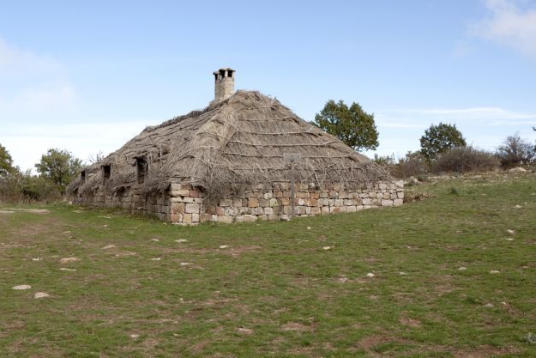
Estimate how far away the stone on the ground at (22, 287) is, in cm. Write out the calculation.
Edge pixels: (12, 288), (31, 288)
True size ≈ 35.3 cm
Apparent size = 31 − 12 = 19 px
Focal length ≈ 520 px
Depth = focal length × true size / apparent size = 520 × 35.3 / 19 = 966.1 cm
